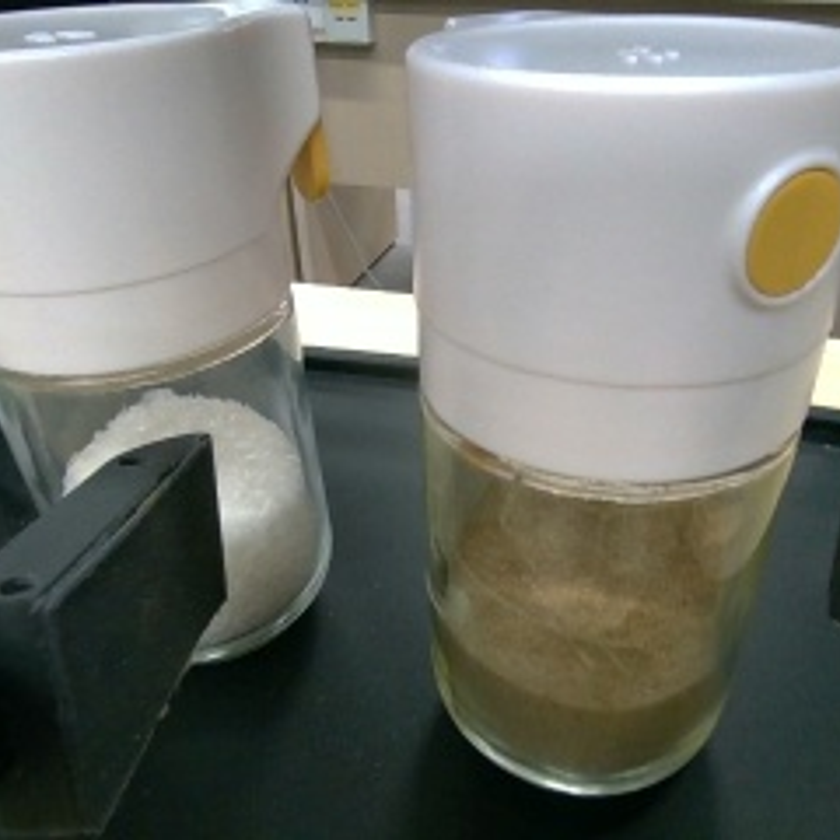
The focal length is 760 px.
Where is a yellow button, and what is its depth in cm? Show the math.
Pixel: (803, 215)
Edges: (760, 291), (832, 171)
Apparent span = √((832 − 760)² + (291 − 171)²) = 140 px
True span ≈ 1.4 cm
Depth = focal length × true span / apparent span = 760 × 1.4 / 140 = 7.6 cm
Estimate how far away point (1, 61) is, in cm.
9.9
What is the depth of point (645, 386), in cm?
9.1
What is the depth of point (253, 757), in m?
0.16
